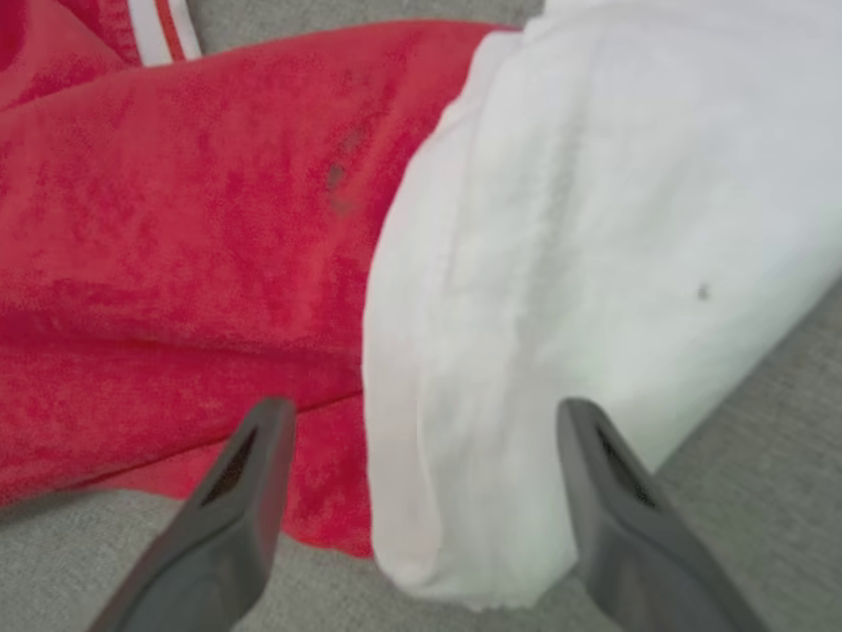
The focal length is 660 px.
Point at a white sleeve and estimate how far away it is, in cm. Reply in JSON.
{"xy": [660, 197], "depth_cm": 10.2}
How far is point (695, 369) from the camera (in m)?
0.106
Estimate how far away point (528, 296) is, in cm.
10.6
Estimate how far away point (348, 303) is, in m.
0.137
